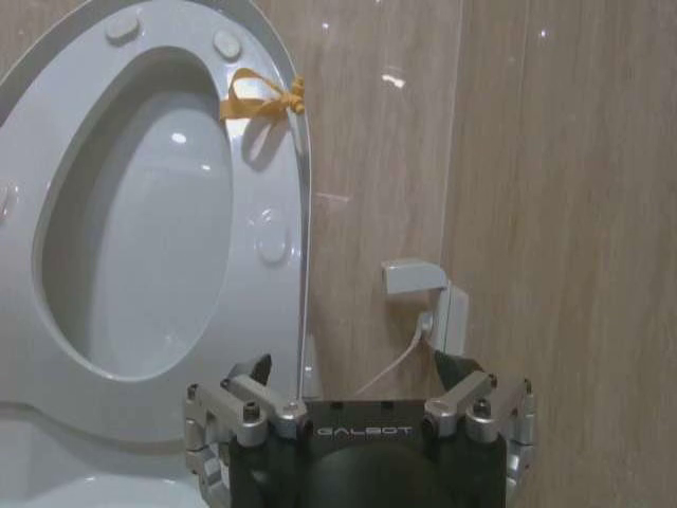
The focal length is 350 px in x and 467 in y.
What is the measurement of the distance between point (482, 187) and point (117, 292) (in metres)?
0.590

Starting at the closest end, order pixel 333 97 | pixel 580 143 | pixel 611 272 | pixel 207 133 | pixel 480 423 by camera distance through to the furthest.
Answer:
1. pixel 480 423
2. pixel 611 272
3. pixel 580 143
4. pixel 207 133
5. pixel 333 97

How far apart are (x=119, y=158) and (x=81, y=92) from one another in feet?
0.218

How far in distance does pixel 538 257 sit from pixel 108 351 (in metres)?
0.565

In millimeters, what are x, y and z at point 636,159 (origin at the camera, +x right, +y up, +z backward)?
(281, 75, -327)

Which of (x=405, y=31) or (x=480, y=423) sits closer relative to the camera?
(x=480, y=423)

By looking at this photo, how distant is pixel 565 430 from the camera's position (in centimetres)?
38.0

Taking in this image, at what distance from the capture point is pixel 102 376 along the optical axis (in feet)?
1.212

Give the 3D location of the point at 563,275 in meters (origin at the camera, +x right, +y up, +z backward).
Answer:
(0.261, -0.012, -0.405)

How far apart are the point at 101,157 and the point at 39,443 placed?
0.260 m

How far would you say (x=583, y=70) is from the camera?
0.404 metres

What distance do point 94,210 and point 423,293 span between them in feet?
1.918

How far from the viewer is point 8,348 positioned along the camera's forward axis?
347mm

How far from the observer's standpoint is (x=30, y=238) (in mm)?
354

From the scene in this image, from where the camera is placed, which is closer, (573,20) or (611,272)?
(611,272)

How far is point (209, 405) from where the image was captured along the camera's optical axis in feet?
0.469

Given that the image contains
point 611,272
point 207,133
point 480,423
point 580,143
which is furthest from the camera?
point 207,133

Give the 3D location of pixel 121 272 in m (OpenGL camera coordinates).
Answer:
(-0.288, -0.010, -0.439)

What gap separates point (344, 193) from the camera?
0.731m

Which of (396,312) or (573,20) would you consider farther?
(396,312)

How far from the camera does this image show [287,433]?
12.3cm

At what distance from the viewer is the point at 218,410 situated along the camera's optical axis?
137 mm

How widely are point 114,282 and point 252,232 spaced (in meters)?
0.209
